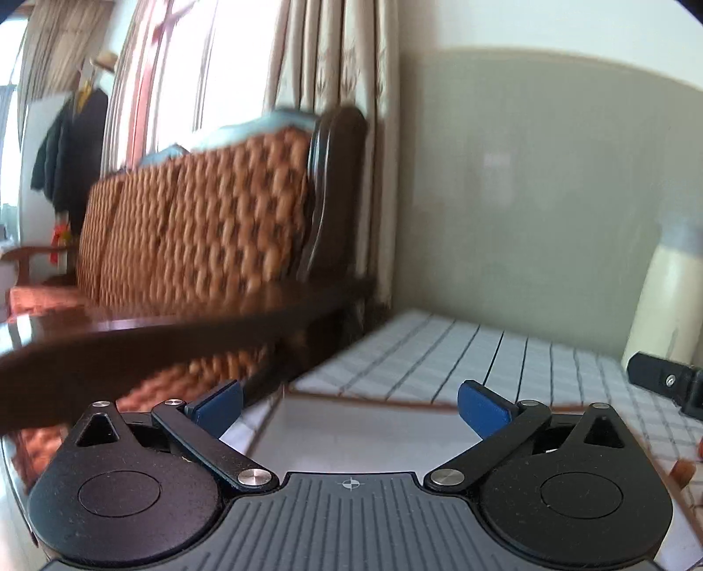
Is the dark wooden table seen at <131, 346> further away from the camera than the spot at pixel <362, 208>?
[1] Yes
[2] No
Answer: [2] No
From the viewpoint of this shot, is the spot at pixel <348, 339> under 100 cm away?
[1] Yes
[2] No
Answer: [1] Yes
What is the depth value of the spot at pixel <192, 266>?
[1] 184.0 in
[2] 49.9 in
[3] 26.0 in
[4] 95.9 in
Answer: [3] 26.0 in
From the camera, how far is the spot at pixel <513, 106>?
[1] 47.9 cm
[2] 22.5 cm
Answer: [1] 47.9 cm
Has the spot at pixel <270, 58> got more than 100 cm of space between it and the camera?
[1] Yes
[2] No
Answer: [2] No
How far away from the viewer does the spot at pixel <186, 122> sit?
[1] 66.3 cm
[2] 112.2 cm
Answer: [2] 112.2 cm
